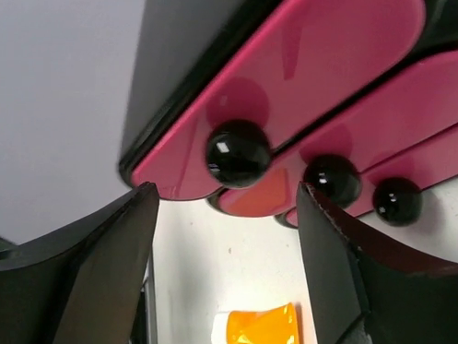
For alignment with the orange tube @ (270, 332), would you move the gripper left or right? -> Right, I think.
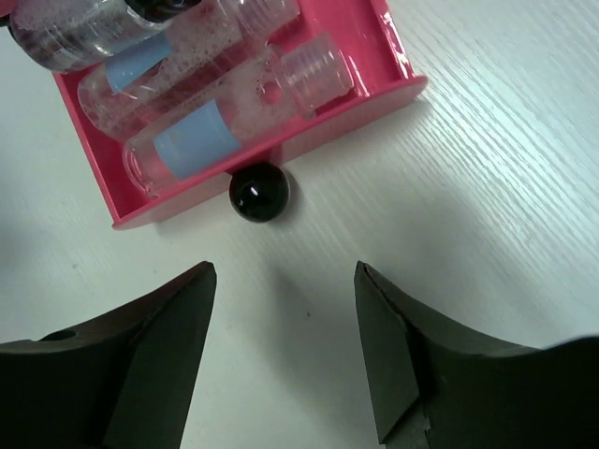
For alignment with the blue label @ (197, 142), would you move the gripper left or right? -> Left, I think.
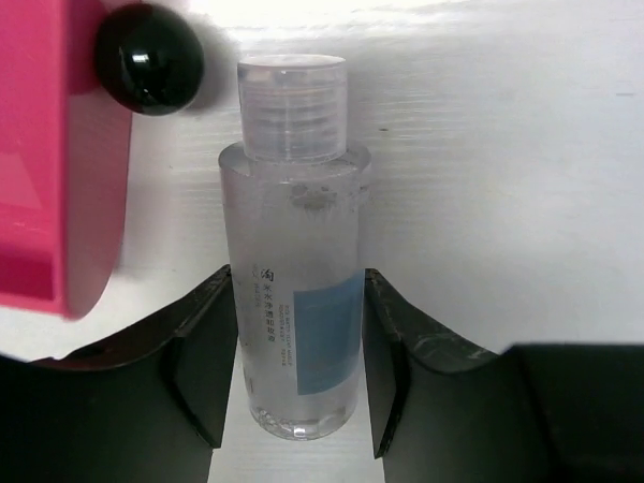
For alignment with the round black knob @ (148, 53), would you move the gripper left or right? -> Left, I think.
